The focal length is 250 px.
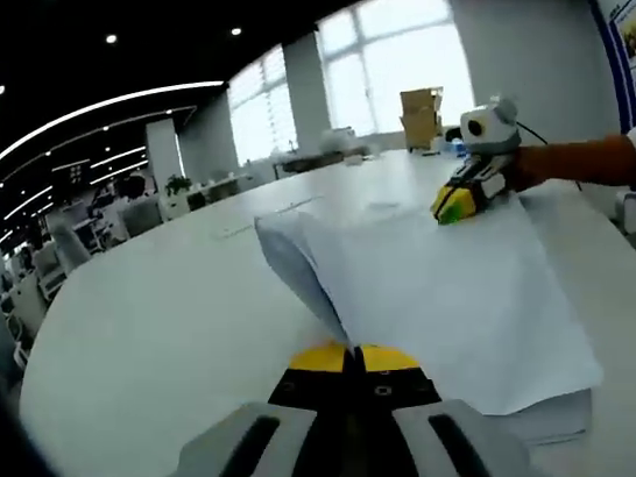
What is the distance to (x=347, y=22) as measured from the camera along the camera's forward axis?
2105 mm

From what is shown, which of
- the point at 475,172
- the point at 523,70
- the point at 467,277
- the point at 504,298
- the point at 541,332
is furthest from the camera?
the point at 523,70

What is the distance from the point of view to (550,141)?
51.63 inches

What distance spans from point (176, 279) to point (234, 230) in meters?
0.183

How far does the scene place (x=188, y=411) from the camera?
103mm

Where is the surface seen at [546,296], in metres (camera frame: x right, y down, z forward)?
(0.156, 0.043, 0.111)

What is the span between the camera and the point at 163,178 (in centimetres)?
474.1

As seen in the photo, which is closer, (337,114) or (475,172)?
(475,172)

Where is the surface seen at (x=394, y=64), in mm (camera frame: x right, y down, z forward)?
(759, -1871, 2047)

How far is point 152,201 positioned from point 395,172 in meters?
2.026

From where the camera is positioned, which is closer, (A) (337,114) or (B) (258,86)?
(A) (337,114)

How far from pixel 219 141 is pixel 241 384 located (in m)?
5.608

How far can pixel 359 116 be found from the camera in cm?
260.0

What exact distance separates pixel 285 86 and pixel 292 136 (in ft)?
2.630

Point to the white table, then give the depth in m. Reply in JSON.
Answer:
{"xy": [162, 324], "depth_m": 0.196}

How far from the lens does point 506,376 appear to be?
7.9 cm

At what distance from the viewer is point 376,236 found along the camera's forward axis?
27.9cm

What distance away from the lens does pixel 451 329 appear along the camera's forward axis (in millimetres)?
124
